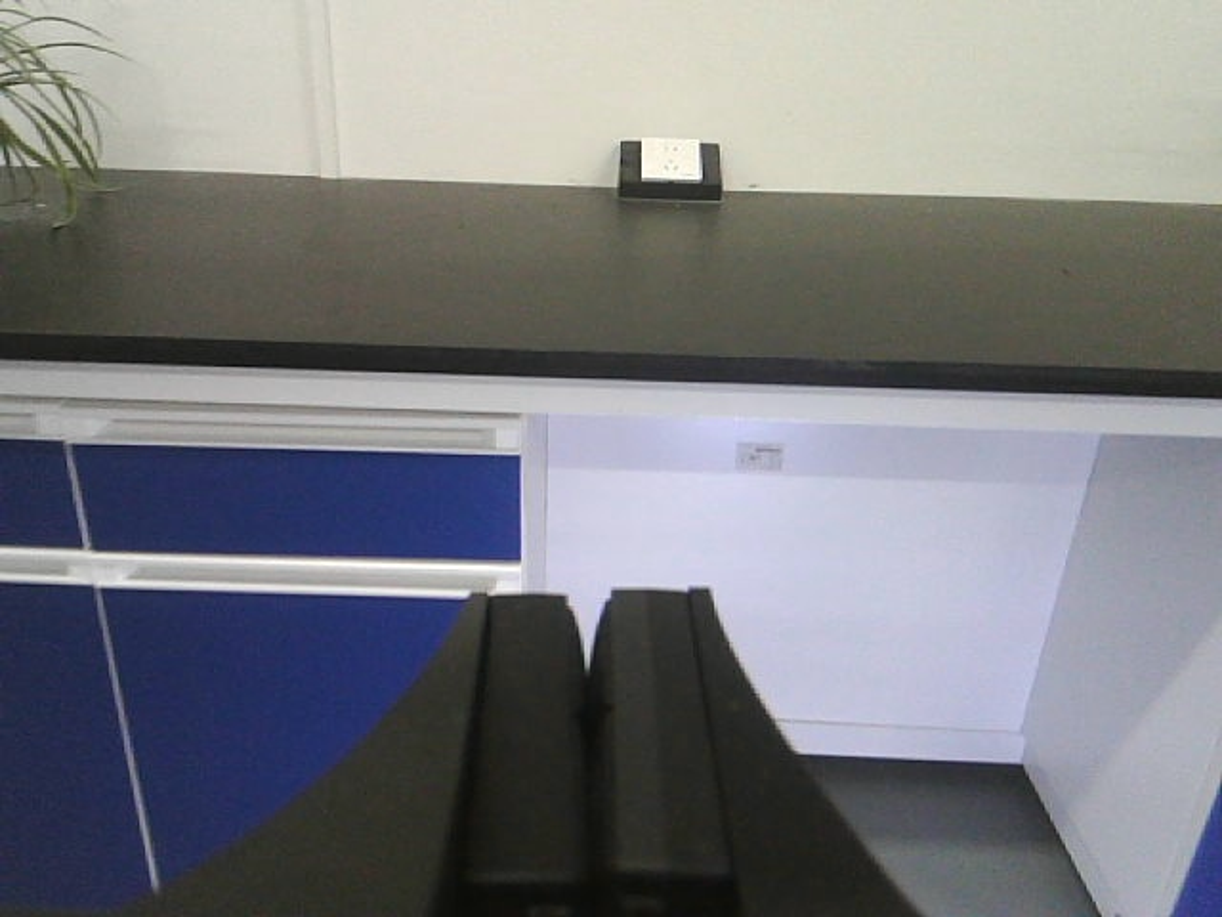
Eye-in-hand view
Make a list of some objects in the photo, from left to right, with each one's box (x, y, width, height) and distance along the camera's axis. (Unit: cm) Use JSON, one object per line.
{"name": "blue cabinet", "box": [0, 585, 149, 324], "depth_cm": 100.4}
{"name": "blue cabinet", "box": [0, 439, 80, 107], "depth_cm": 85.3}
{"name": "blue cabinet", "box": [76, 445, 445, 115], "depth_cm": 84.8}
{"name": "blue cabinet", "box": [105, 592, 353, 289], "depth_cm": 92.9}
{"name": "black power outlet box", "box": [619, 139, 105, 64], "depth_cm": 132.6}
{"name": "white wall outlet", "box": [642, 138, 61, 45], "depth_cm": 134.9}

